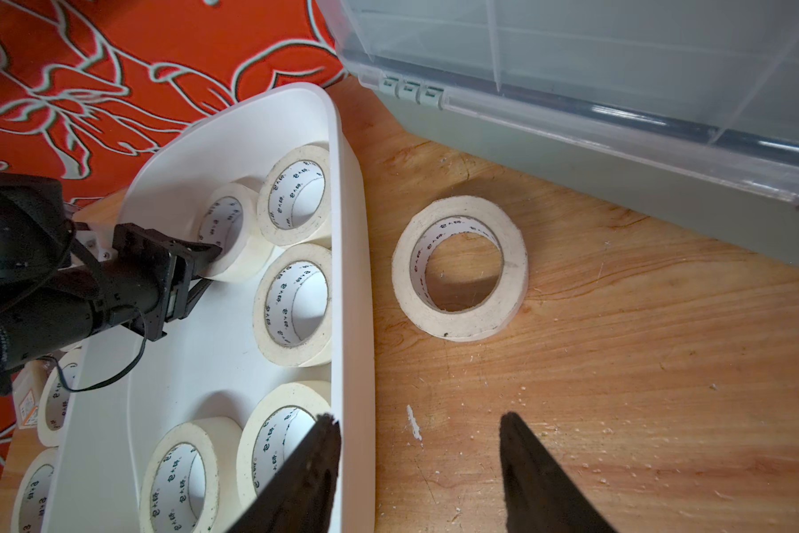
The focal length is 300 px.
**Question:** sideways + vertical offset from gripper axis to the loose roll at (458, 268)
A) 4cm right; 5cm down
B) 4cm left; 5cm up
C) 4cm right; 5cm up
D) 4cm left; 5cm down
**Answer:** A

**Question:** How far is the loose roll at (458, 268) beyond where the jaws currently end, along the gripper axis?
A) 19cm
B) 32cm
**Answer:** A

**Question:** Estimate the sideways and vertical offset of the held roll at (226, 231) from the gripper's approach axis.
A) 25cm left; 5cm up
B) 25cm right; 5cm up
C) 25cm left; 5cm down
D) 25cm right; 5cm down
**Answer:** C

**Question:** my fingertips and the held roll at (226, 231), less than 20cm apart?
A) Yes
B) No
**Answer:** B

